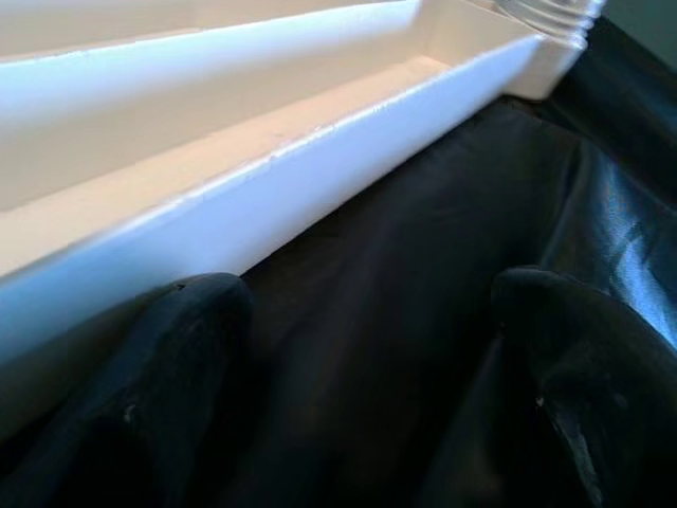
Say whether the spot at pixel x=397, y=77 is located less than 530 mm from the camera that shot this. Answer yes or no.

Yes

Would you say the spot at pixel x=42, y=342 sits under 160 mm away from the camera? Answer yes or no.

Yes

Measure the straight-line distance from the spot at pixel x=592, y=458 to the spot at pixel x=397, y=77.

About 219 mm, straight-line.

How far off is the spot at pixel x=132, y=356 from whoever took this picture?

Roughly 62 mm from the viewpoint.

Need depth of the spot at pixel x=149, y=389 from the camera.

Depth: 61 mm.

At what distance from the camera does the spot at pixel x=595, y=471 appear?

Looks like 67 mm.

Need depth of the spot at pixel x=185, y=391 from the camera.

About 72 mm.

